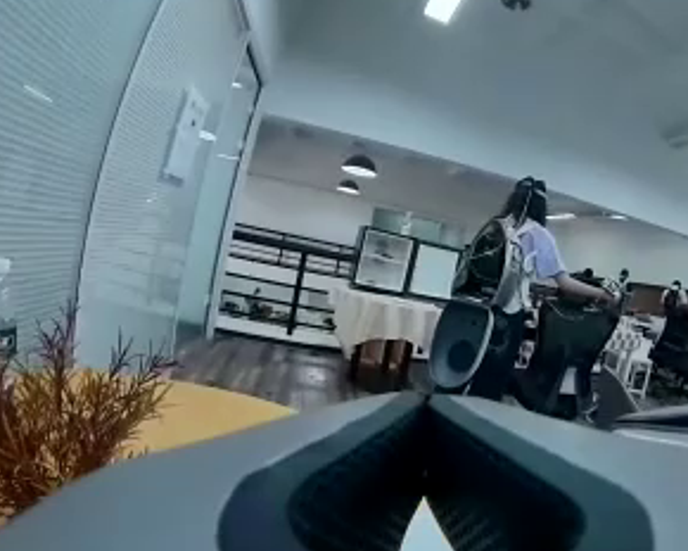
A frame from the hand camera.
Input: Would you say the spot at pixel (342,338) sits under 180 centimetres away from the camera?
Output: No
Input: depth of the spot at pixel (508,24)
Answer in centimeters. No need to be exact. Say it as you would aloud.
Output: Two hundred eighty-two centimetres
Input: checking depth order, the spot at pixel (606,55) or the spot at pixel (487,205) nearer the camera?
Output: The spot at pixel (606,55)
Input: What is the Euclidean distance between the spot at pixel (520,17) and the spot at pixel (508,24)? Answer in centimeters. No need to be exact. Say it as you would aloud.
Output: Sixteen centimetres
